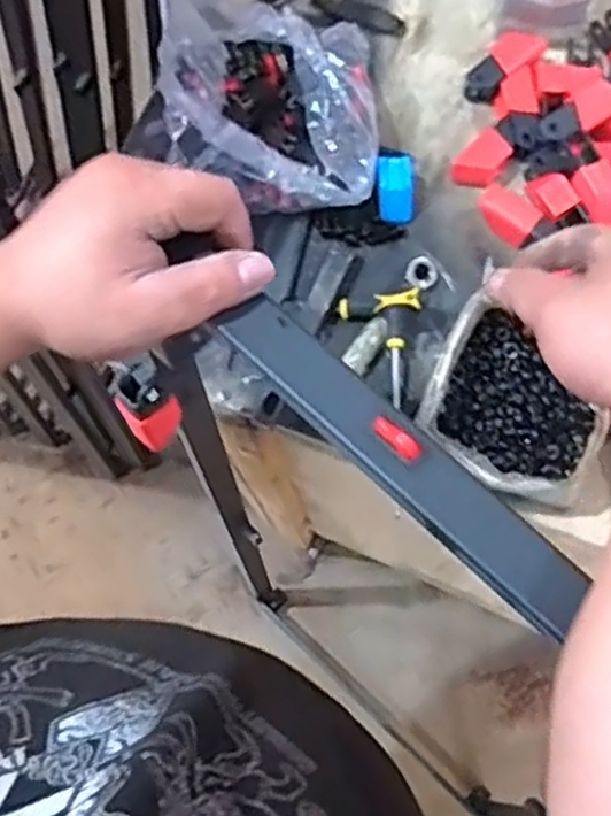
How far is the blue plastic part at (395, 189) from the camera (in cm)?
77.8
